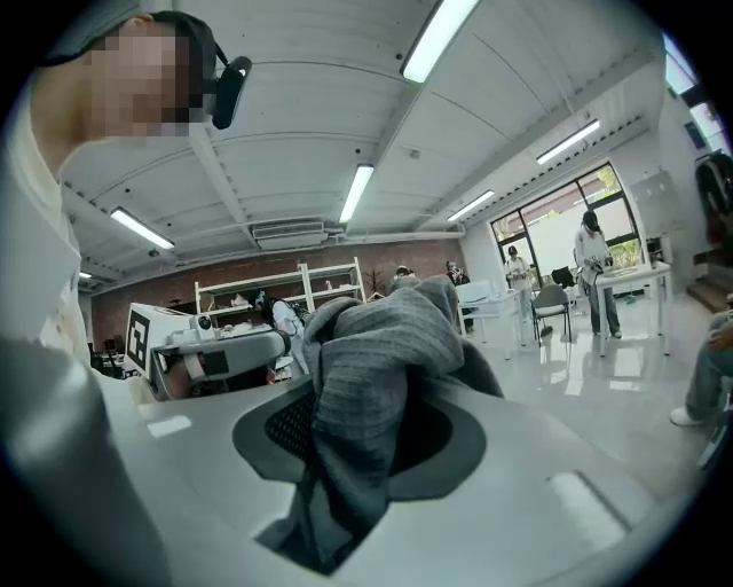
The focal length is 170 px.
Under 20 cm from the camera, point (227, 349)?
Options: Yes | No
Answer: Yes
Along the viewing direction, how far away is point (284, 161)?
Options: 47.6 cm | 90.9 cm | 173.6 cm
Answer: 173.6 cm
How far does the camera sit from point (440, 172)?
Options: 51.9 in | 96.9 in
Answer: 96.9 in
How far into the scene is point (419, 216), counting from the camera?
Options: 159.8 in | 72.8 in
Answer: 159.8 in
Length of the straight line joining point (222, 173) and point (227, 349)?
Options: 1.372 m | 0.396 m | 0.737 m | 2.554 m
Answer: 2.554 m
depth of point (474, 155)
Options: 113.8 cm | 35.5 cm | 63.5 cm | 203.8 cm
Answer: 203.8 cm
